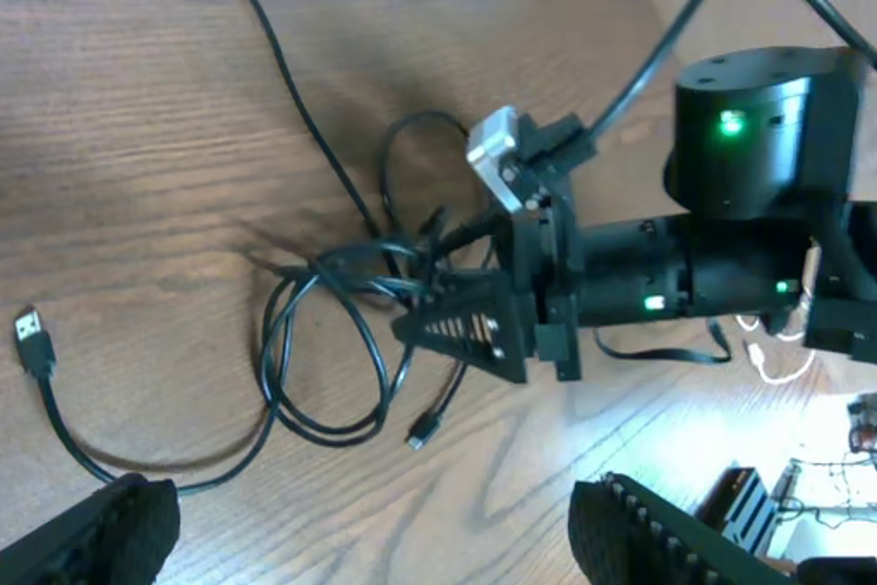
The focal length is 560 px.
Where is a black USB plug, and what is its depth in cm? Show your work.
Pixel: (33, 337)
Edges: (24, 310), (44, 378)
Apparent size = √((44 - 24)² + (378 - 310)²) = 71 px
True size ≈ 3.6 cm
Depth = focal length · true size / apparent size = 560 · 3.6 / 71 = 28.4 cm
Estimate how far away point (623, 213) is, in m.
0.624
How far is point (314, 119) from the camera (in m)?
0.413
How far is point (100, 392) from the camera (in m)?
0.288
